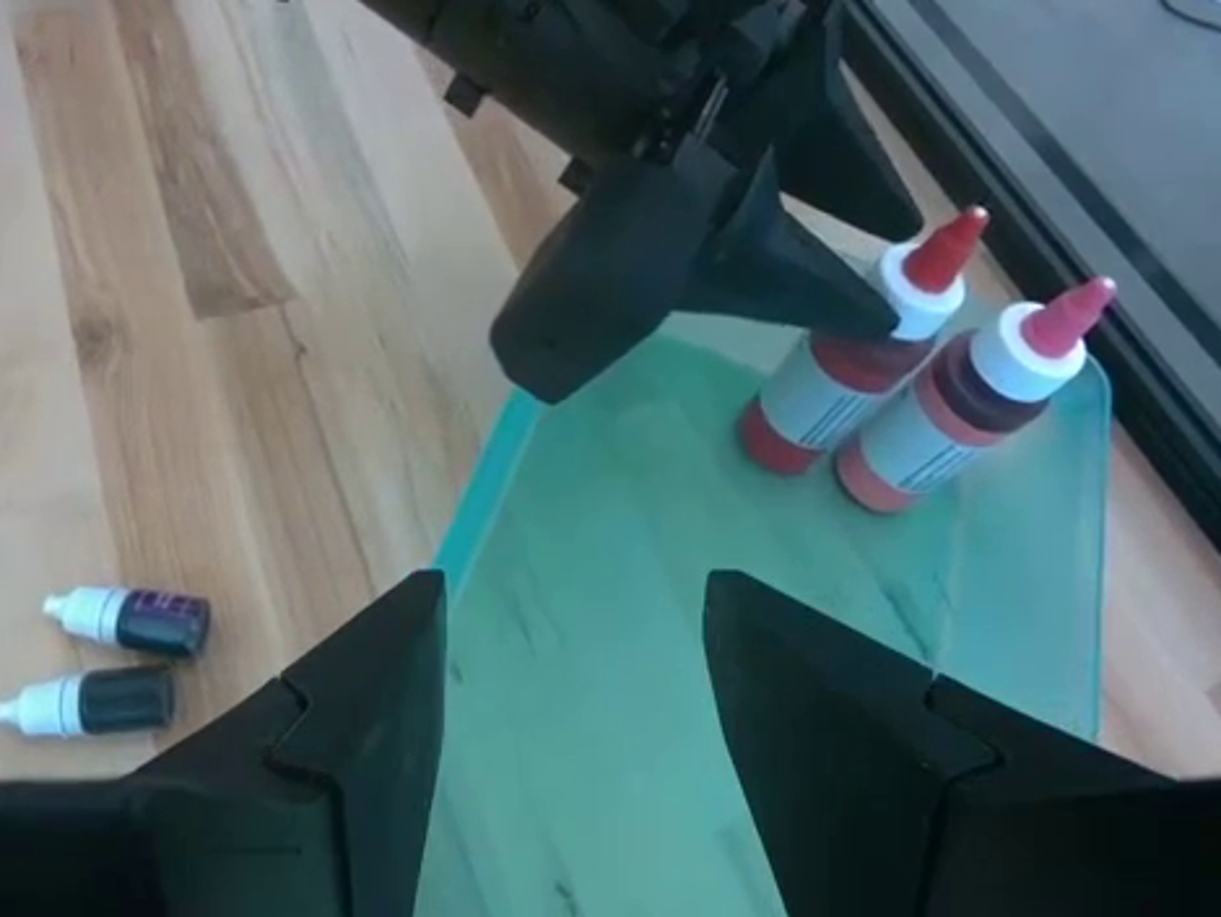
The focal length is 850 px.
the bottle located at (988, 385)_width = 0.033m
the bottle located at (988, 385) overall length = 0.107m
